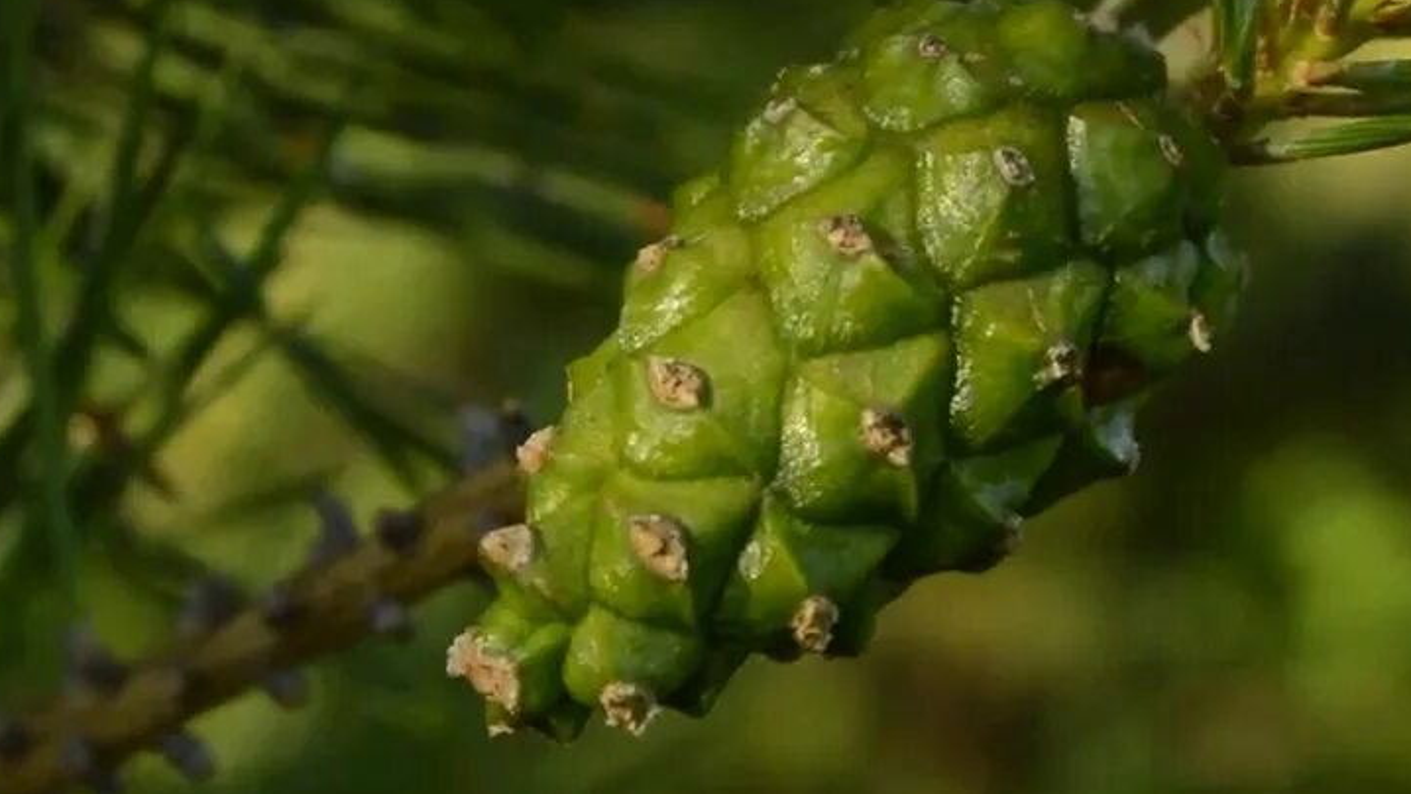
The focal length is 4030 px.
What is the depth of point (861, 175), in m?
0.175
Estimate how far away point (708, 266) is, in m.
0.176
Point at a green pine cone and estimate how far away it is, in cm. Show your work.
Position in the image: (857, 358)
Opposite edges: (494, 706), (1158, 65)
Size in the image = sqrt((1158 - 494)^2 + (706 - 65)^2) = 923 px
Physical size: about 4.0 cm
Distance = focal length * physical size / size in the image = 4030 * 4.0 / 923 = 17.5 cm
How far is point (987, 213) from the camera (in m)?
0.174
